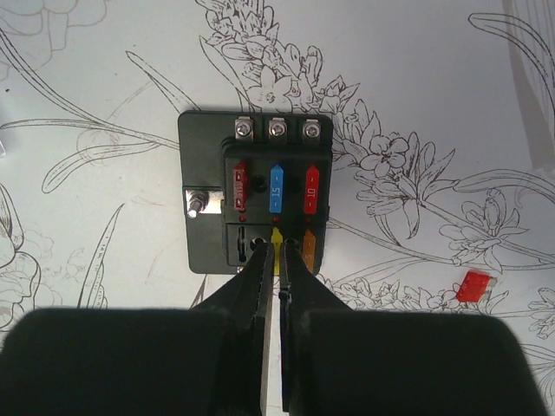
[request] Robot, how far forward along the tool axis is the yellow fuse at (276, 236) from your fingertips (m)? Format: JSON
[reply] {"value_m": 0.009}
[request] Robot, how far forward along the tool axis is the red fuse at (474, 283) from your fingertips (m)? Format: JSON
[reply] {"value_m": 0.009}
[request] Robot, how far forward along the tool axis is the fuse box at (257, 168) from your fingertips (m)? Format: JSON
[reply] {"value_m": 0.026}
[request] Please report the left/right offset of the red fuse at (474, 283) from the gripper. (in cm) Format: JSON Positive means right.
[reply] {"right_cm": 11.6}
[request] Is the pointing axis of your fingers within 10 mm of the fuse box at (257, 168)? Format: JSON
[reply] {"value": false}
